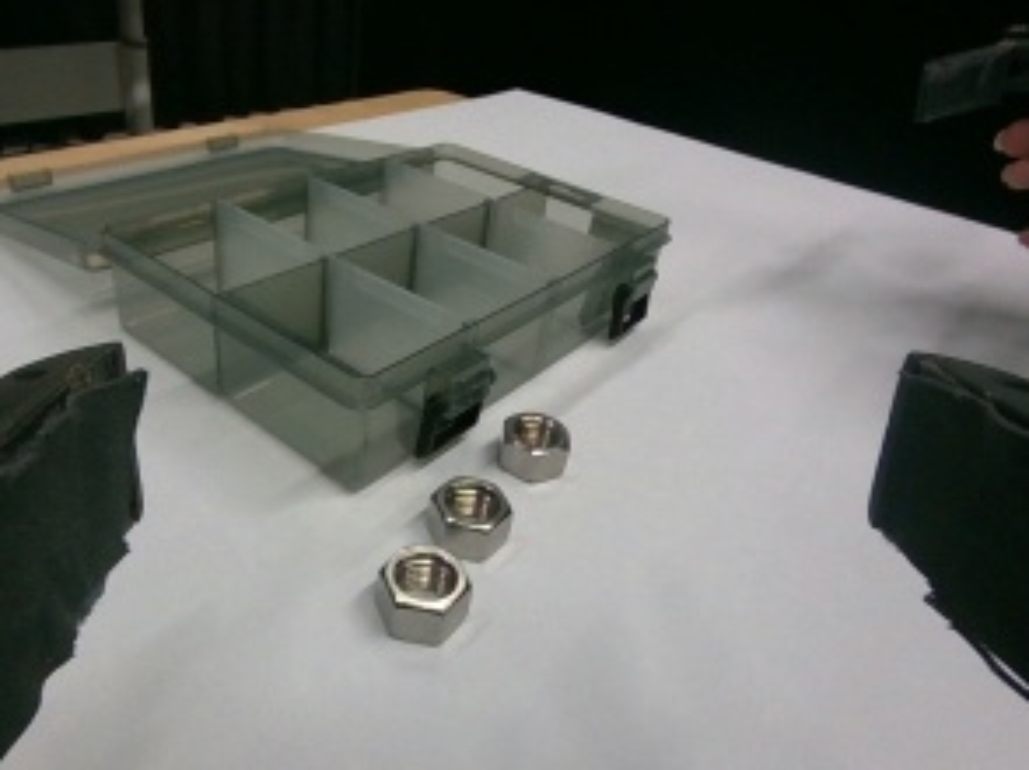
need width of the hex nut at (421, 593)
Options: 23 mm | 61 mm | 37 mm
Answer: 23 mm
